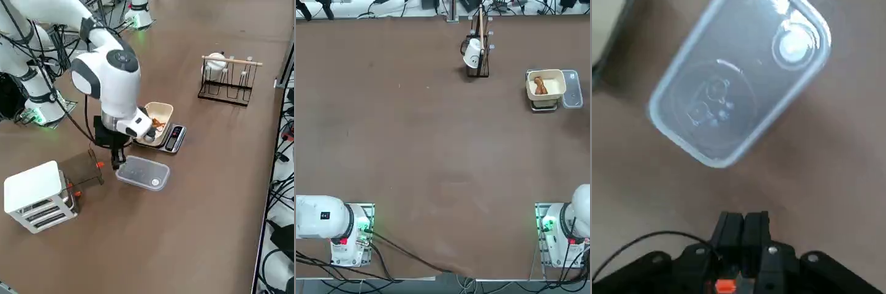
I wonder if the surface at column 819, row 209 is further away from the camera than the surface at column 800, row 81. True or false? True
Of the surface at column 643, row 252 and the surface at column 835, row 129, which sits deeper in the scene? surface at column 643, row 252
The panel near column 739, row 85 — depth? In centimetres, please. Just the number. 24.2
